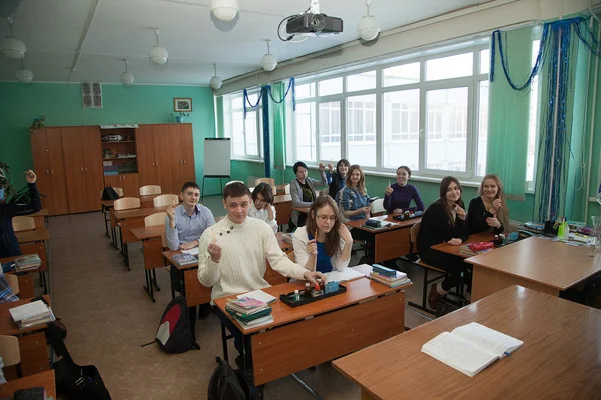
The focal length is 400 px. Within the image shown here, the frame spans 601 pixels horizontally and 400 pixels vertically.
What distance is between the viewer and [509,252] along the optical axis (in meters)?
3.33

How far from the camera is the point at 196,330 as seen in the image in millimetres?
3791

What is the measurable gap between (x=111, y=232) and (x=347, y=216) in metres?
4.64

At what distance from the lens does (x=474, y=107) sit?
566 cm

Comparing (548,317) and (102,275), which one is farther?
(102,275)

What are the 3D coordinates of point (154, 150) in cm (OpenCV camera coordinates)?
(-392, -133, 1080)

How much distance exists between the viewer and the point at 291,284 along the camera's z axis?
2.75 meters

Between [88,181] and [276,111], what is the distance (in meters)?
5.13

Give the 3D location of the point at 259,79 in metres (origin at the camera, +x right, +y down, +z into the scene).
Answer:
(-1.01, -3.00, 9.99)

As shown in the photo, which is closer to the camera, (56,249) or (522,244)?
(522,244)

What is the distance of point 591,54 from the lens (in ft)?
13.8

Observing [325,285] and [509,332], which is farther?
[325,285]

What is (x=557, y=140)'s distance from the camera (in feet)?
14.3

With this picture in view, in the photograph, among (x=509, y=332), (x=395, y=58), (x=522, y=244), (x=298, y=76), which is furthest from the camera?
(x=298, y=76)

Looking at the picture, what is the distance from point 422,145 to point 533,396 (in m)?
5.35

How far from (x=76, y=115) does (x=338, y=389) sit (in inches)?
412

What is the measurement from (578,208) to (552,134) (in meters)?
0.87

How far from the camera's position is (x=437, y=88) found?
6164 millimetres

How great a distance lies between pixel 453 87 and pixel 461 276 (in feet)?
10.8

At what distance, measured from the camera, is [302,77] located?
866 cm

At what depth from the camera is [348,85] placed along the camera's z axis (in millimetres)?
7922

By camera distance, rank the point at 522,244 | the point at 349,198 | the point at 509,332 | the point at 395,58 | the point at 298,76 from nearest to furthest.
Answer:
the point at 509,332 → the point at 522,244 → the point at 349,198 → the point at 395,58 → the point at 298,76

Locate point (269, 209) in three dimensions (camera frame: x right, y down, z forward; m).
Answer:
(-0.34, 0.10, 4.42)
